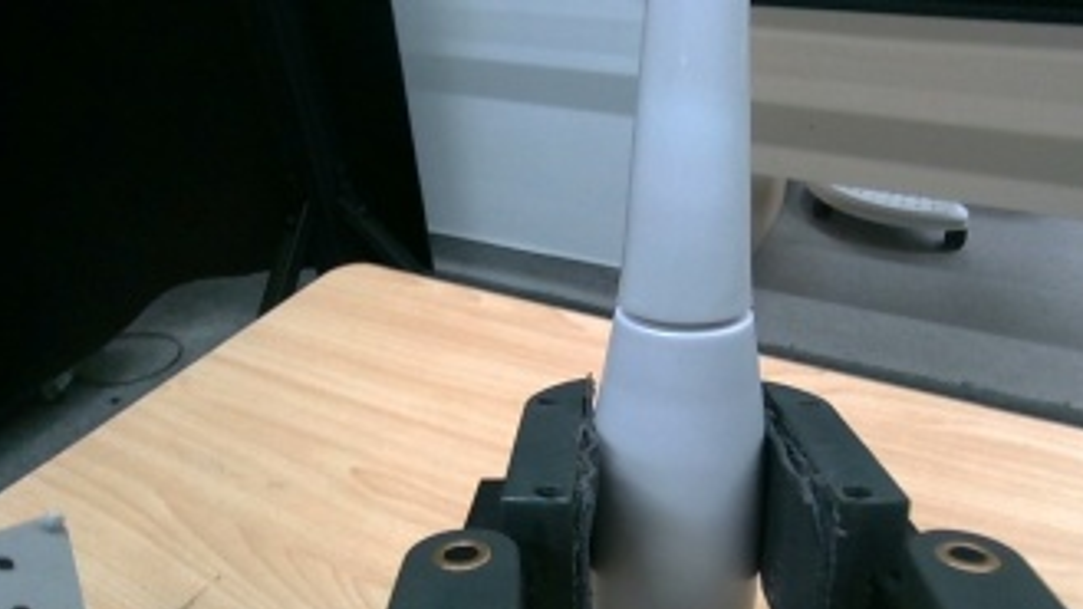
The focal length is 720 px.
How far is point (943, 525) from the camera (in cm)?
33.3
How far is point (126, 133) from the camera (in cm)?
123.9
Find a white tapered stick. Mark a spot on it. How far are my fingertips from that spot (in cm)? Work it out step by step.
Where the fingertips would meet: pixel (667, 449), depth ≈ 11.2 cm
White tapered stick: pixel (683, 386), depth ≈ 8.6 cm
Forward = object depth - fingertip depth = 8.6 - 11.2 = -2.6 cm
Right of the fingertips ≈ 0.0 cm
Down from the fingertips ≈ -0.9 cm
Distance = sqrt(forward^2 + right^2 + down^2) = sqrt((-2.6)^2 + 0.0^2 + (-0.9)^2) = 2.8 cm
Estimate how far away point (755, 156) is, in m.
1.320
